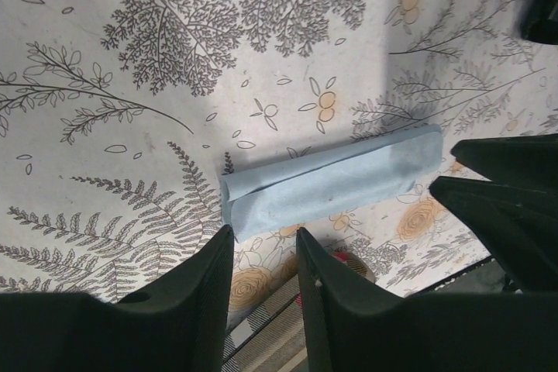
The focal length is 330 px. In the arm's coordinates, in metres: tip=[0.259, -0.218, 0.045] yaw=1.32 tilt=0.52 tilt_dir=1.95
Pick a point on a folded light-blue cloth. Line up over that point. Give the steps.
Folded light-blue cloth: pixel (328, 186)
Where the gripper would land: (241, 196)
Offset right in the picture: about 0.052 m
Offset up in the picture: about -0.006 m (measured in the arm's xy plane; from this camera angle, the point appears above the landing spot)
Picture right, in the arm's axes = (cos(yaw), sin(yaw)) = (cos(1.32), sin(1.32)) = (0.248, 0.969)
Picture up, in the arm's axes = (-sin(yaw), cos(yaw)) = (-0.969, 0.248)
Move = offset right * picture right + offset up * picture up = 0.052 * (0.248, 0.969) + (-0.006) * (-0.969, 0.248) = (0.019, 0.049) m
New position = tip + move = (0.259, -0.218) + (0.019, 0.049) = (0.278, -0.169) m
Length of the move = sqrt(0.019^2 + 0.049^2) = 0.053 m
Lined up to begin with (within 0.02 m)? 0.053 >= 0.02, so no
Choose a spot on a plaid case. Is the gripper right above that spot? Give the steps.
Plaid case: pixel (281, 325)
Where the gripper would land: (241, 196)
Offset right in the picture: about 0.016 m
Offset up in the picture: about -0.093 m
Picture right, in the arm's axes = (cos(yaw), sin(yaw)) = (cos(1.32), sin(1.32)) = (0.248, 0.969)
Picture up, in the arm's axes = (-sin(yaw), cos(yaw)) = (-0.969, 0.248)
Move = offset right * picture right + offset up * picture up = 0.016 * (0.248, 0.969) + (-0.093) * (-0.969, 0.248) = (0.094, -0.008) m
New position = tip + move = (0.259, -0.218) + (0.094, -0.008) = (0.353, -0.226) m
Length of the move = sqrt(0.094^2 + (-0.008)^2) = 0.094 m
Lined up (within 0.02 m)? 0.094 >= 0.02, so no
